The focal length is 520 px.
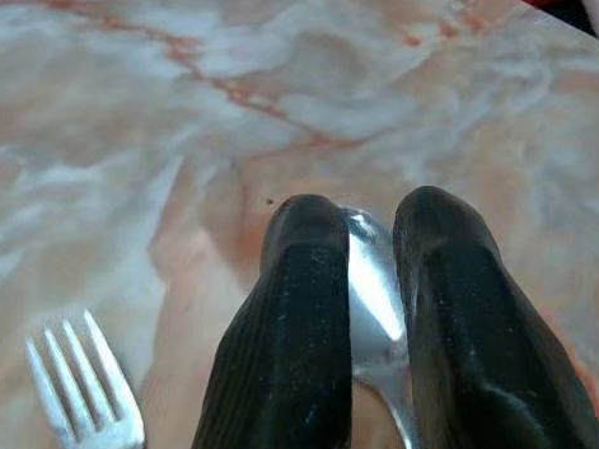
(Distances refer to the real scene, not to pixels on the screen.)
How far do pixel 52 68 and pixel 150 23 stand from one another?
0.07 metres

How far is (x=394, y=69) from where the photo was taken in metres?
0.27

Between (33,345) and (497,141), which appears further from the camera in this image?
(497,141)

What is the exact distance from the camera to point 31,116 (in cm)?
27.8

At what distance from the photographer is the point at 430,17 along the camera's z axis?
11.73 inches

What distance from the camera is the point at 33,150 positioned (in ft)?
0.85

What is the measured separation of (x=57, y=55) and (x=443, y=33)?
23.4 cm

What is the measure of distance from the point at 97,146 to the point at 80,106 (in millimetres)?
40

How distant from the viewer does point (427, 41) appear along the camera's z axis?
282mm

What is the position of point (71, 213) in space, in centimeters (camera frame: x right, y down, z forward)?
(-9.9, -0.5, 22.8)

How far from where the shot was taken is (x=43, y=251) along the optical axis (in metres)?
0.22

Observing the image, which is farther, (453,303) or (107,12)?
(107,12)

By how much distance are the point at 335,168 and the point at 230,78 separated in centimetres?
9.4

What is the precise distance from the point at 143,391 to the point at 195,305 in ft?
0.11

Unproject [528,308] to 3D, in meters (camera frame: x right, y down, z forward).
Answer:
(0.030, 0.011, 0.066)

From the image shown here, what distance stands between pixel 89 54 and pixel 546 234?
0.28 meters

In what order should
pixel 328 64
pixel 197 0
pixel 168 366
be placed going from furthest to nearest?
pixel 197 0
pixel 328 64
pixel 168 366

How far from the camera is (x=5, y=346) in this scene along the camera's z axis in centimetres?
19.0

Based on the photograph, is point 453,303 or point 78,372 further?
point 78,372

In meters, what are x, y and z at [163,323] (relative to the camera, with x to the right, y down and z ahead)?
(-0.048, 0.035, 0.187)

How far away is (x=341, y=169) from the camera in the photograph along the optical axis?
0.737ft

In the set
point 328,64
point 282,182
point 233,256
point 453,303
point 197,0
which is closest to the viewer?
point 453,303

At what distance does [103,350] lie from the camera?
18.1 cm
